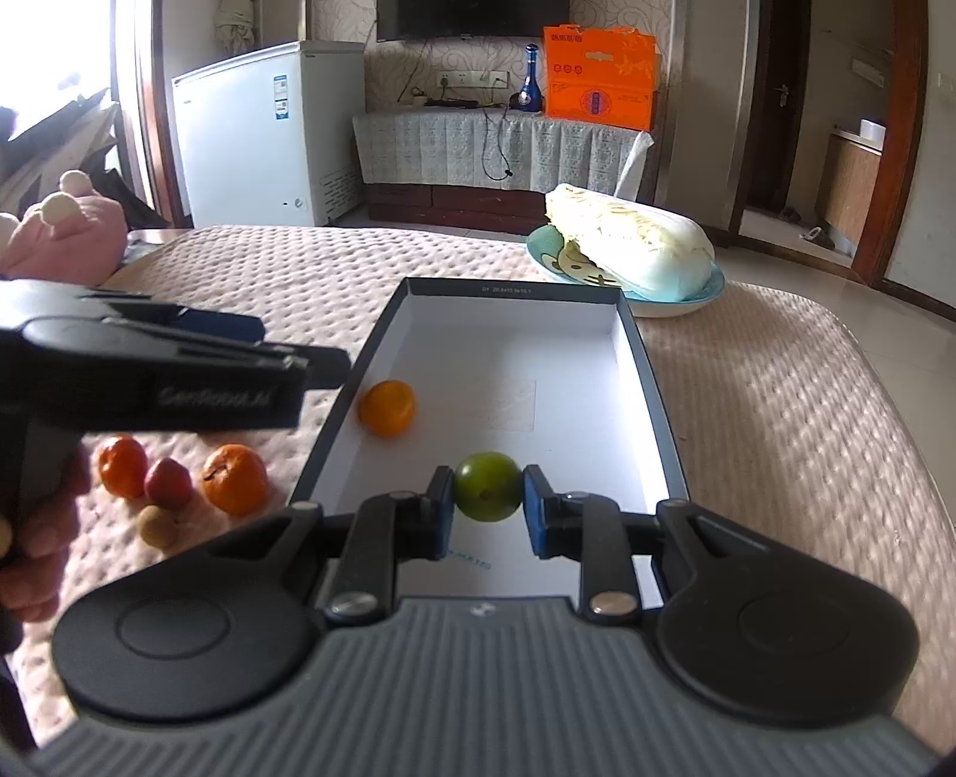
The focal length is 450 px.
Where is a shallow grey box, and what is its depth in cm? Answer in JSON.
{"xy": [652, 383], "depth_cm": 24.2}
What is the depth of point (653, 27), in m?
1.426
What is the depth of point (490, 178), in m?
1.663
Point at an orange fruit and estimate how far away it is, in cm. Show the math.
Position in the image: (388, 408)
Edges: (366, 431), (411, 387)
Size in pixels = √((411 - 366)² + (431 - 387)²) = 63 px
Real size ≈ 3.7 cm
Distance = focal length · real size / size in pixels = 450 · 3.7 / 63 = 26.4 cm
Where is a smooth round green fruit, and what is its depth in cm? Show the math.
Position in the image: (487, 486)
Edges: (487, 452), (487, 522)
Size in pixels = 522 - 452 = 70 px
Real size ≈ 2.3 cm
Distance = focal length · real size / size in pixels = 450 · 2.3 / 70 = 14.8 cm
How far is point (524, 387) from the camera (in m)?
0.300
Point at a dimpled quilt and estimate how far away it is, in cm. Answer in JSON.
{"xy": [807, 418], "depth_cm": 27.5}
